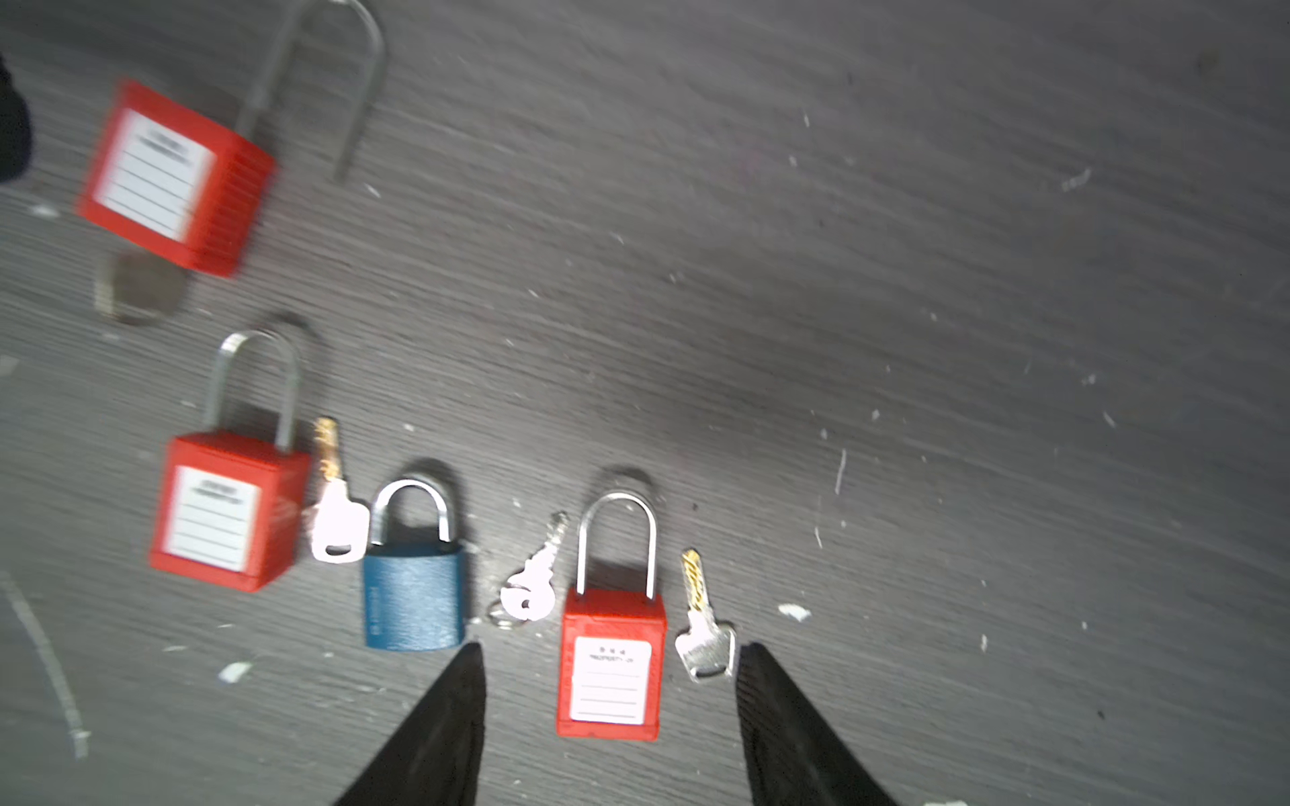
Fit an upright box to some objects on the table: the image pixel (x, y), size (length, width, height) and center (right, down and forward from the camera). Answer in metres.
red padlock: [230, 507]; [0.084, 0.042, 0.020]; [-0.144, 0.017, 0.157] m
red padlock: [613, 649]; [0.083, 0.037, 0.021]; [-0.012, 0.073, 0.172] m

